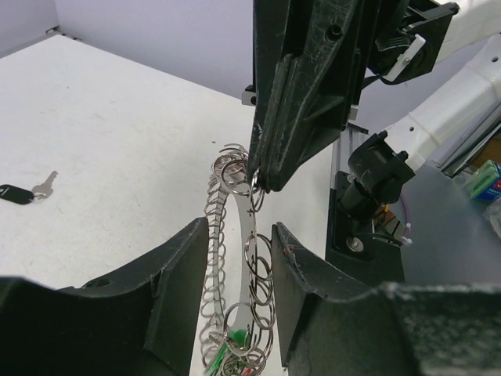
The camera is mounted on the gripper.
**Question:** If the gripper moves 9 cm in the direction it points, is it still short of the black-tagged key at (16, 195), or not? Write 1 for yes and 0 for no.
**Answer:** 1

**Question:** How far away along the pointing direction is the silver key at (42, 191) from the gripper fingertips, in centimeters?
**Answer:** 18.3 cm

